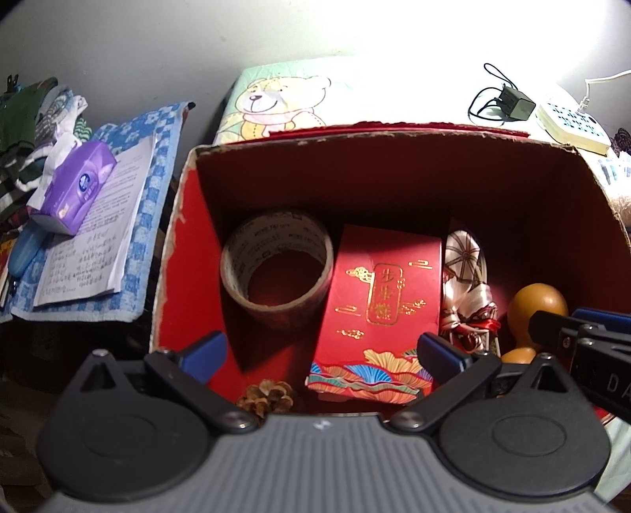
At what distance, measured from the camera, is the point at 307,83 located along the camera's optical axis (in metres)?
0.420

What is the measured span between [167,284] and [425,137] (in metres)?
0.167

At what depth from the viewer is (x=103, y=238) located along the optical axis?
0.312 m

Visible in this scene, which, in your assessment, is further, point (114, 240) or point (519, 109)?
point (519, 109)

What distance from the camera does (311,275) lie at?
0.257 meters

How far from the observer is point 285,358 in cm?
22.2

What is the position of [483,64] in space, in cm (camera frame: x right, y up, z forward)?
(35.2, 44.2, 47.1)

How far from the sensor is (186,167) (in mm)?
150

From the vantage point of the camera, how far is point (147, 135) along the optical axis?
410 millimetres

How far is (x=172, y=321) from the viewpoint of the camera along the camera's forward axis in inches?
4.86

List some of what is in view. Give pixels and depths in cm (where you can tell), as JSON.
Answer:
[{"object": "open red cardboard box", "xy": [387, 136], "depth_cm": 16.2}, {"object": "tape roll", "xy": [276, 264], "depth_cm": 26.3}, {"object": "purple tissue pack", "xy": [77, 186]}, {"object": "pine cone", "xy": [268, 397], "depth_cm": 18.0}, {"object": "notebook", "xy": [95, 229], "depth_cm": 32.3}, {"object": "brown wooden gourd", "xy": [531, 300], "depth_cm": 18.8}]

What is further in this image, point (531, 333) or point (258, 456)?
point (531, 333)

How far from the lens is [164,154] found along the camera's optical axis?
37.9 centimetres

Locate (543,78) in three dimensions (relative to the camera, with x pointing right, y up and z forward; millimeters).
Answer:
(545, 459, 467)

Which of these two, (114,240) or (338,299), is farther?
(114,240)

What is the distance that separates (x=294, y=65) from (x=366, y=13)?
0.175 m

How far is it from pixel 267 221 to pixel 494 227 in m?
0.213

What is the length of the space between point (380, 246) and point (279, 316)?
0.299 ft
